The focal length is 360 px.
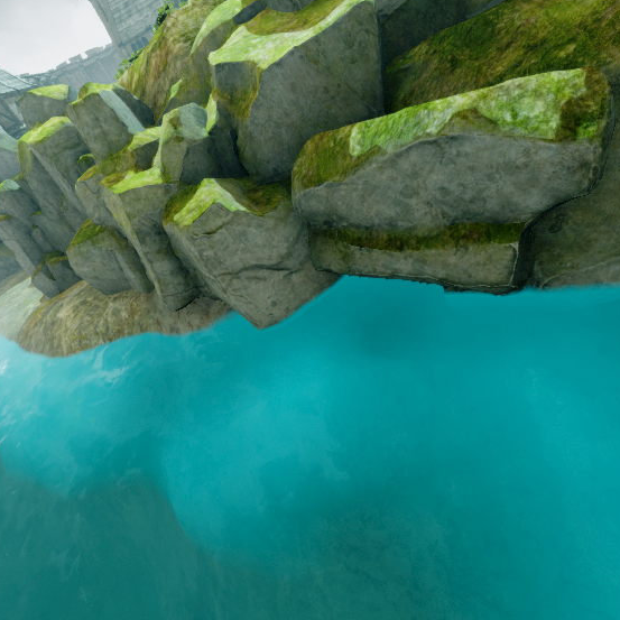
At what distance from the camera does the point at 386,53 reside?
10.9 m

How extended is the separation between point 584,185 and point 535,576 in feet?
25.6

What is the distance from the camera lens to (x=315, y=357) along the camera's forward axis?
36.3 ft

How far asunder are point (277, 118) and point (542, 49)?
630cm

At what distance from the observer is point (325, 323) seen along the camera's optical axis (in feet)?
39.8

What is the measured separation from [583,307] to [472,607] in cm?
735

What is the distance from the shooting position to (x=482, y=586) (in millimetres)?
8128

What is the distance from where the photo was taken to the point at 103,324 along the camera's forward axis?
14889 mm

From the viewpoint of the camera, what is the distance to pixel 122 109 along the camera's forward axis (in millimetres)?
12744

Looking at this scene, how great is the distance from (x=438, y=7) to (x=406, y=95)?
10.2ft

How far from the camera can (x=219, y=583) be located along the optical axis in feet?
37.3

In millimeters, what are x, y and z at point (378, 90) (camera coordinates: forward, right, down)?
(9677, 1779, -5796)

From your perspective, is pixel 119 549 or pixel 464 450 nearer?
pixel 464 450

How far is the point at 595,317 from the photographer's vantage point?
8885 mm

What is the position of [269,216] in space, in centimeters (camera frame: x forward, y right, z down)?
(1021, -117, -264)

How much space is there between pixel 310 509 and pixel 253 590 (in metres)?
2.95

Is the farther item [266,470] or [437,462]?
[266,470]

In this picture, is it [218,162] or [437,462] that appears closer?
[437,462]

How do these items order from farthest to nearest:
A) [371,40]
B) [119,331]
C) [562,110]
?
[119,331] > [371,40] > [562,110]

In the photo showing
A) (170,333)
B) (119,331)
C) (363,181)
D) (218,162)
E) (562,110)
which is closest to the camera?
(562,110)

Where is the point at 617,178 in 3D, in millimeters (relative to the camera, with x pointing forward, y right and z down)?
(7403, 6007, -2565)

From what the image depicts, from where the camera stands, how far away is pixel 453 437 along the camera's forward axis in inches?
380

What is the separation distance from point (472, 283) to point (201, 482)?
962cm
